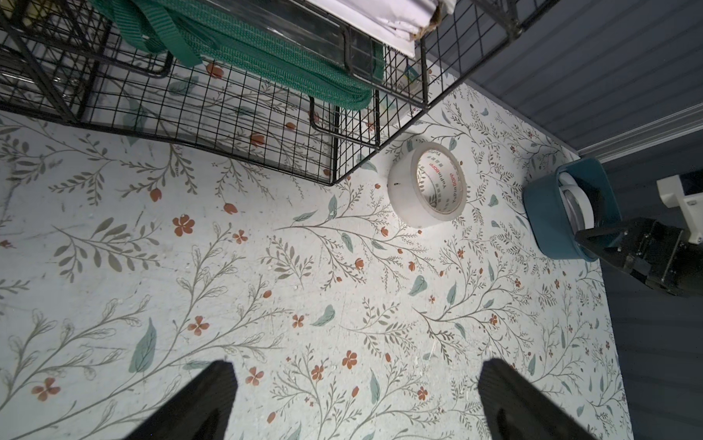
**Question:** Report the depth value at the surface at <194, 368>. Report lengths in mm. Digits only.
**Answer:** 206

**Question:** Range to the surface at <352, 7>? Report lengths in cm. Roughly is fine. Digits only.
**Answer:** 15

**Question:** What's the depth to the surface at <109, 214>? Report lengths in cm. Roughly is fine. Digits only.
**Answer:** 20

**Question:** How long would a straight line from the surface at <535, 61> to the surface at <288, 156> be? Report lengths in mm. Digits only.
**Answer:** 498

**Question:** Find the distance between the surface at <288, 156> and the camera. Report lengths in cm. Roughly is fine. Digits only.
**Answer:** 28

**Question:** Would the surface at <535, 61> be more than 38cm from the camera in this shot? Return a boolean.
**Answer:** True

